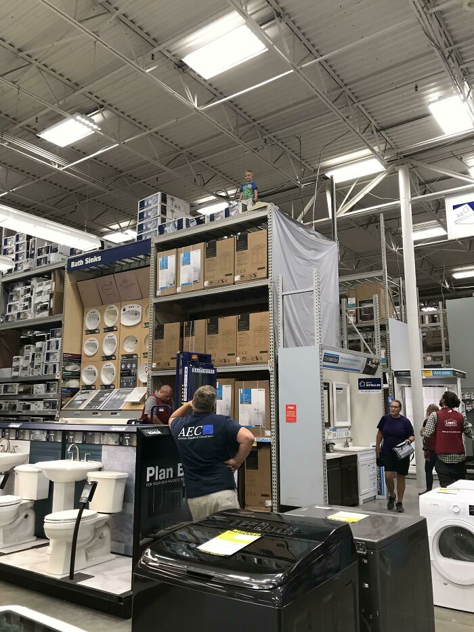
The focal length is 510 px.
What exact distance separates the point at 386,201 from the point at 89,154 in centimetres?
691

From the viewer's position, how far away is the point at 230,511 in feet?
6.19

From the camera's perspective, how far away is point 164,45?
22.8 ft

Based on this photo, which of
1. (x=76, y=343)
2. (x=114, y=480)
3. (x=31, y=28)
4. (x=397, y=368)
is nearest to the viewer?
(x=114, y=480)

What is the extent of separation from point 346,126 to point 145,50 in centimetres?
370

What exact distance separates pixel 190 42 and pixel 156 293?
352cm

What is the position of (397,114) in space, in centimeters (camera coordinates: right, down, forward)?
(274, -343, 864)

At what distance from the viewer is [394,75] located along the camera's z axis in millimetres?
7684

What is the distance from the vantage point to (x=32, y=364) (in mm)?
8859

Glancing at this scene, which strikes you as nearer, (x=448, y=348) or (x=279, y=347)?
(x=279, y=347)

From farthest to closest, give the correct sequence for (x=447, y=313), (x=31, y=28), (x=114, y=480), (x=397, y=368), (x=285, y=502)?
(x=447, y=313), (x=397, y=368), (x=31, y=28), (x=285, y=502), (x=114, y=480)

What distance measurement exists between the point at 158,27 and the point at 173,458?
5752mm

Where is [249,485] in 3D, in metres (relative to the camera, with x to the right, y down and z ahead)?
(0.14, 1.94, 5.81)

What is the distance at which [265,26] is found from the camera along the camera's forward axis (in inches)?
265

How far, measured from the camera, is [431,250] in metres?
15.0

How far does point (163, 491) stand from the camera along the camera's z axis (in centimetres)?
406

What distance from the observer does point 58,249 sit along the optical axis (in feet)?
30.5

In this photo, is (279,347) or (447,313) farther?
(447,313)

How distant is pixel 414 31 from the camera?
22.2 ft

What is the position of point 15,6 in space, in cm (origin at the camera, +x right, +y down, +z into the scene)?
(-284, -397, 652)

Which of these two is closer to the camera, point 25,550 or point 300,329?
point 25,550

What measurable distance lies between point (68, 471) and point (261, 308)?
151 inches

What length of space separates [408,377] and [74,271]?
7.41 meters
